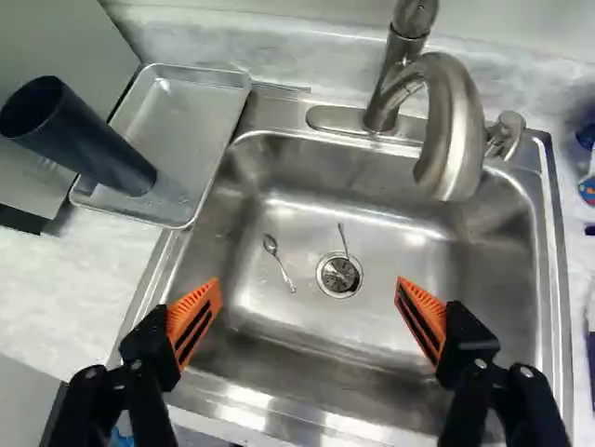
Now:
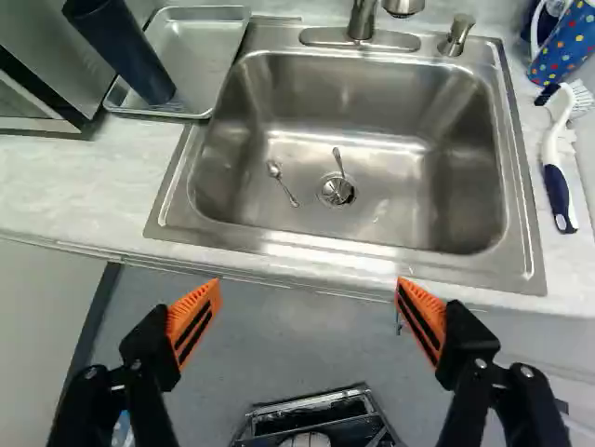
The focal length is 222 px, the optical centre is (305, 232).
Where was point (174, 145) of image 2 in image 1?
[149, 254]
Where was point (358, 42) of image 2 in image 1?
[375, 133]
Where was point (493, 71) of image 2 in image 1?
[538, 180]
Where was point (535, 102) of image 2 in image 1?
[586, 231]
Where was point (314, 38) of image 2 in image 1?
[324, 121]
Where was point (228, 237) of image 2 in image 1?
[201, 393]
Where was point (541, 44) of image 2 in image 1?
out of view
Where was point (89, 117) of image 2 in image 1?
[51, 217]
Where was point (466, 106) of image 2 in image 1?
[499, 216]
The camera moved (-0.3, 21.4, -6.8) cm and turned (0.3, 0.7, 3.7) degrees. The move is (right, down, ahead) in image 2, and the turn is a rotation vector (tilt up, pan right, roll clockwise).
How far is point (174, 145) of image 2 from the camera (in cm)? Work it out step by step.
In image 1: (149, 254)
Lens distortion: small
With the camera's turn undone = (149, 254) rotated by (-0.3, -0.7, -3.7) degrees = (147, 266)
Shift in y = 266 - 145 = 121 px
Pixels from centre = 266 - 232 = 34 px
Depth = (focal length * move down - pixels from centre * move ahead) / shift = (222 * 21.4 - 34 * (-6.8)) / 121 = (4750.8 - (-231.2)) / 121 = 4982 / 121 = 41.2 cm
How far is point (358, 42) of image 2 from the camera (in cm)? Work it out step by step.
In image 1: (375, 133)
Lens distortion: small
With the camera's turn undone = (375, 133) rotated by (-0.3, -0.7, -3.7) degrees = (365, 131)
Shift in y = 131 - 42 = 89 px
Pixels from centre = 131 - 232 = -101 px
Depth = (focal length * move down - pixels from centre * move ahead) / shift = (222 * 21.4 - (-101) * (-6.8)) / 89 = (4750.8 - 686.8) / 89 = 4064 / 89 = 45.7 cm
